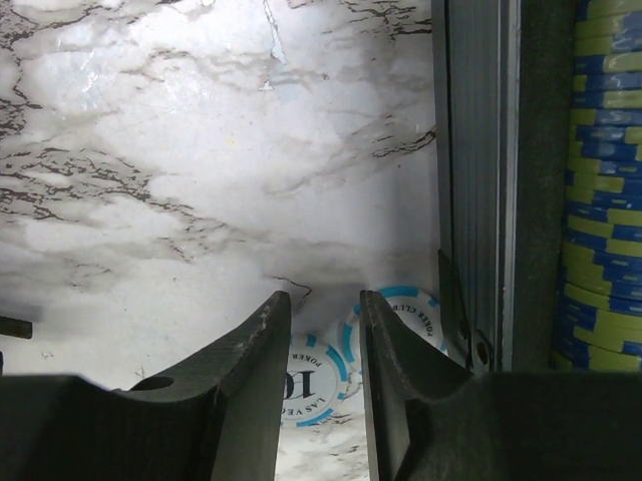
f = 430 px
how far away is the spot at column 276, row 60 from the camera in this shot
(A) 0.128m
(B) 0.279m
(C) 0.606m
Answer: (A)
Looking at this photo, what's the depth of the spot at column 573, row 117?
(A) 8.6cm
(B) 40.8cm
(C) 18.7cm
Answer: (A)
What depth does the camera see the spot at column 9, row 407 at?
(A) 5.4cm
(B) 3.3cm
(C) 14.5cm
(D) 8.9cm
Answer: (B)
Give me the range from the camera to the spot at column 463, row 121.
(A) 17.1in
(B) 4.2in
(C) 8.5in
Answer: (B)
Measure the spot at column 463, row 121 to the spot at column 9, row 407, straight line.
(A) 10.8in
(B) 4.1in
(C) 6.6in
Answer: (B)
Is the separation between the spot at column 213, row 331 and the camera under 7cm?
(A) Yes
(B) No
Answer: (B)
